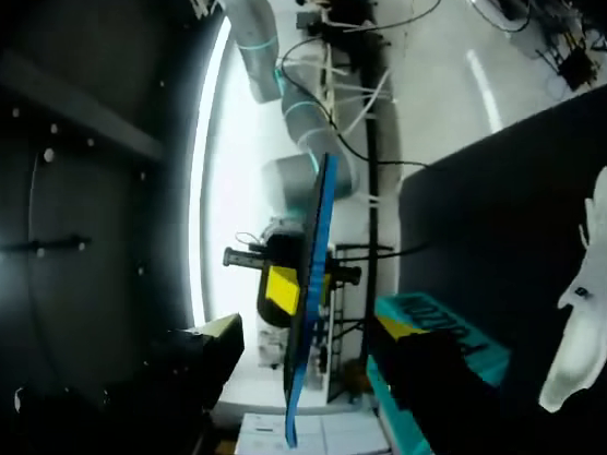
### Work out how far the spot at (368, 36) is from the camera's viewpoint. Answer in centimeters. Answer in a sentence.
Seen from the camera, the spot at (368, 36) lies at a depth of 245.3 centimeters.

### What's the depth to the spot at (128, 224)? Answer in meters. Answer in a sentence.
The depth of the spot at (128, 224) is 2.264 meters.

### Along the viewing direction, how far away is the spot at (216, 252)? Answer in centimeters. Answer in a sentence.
The range from the camera to the spot at (216, 252) is 302.6 centimeters.

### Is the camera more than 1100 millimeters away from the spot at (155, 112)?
Yes

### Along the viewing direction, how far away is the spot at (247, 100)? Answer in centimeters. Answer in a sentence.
The z-distance from the camera to the spot at (247, 100) is 300.6 centimeters.

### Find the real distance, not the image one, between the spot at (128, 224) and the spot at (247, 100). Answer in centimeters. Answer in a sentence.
The straight-line distance between the spot at (128, 224) and the spot at (247, 100) is 239.2 centimeters.

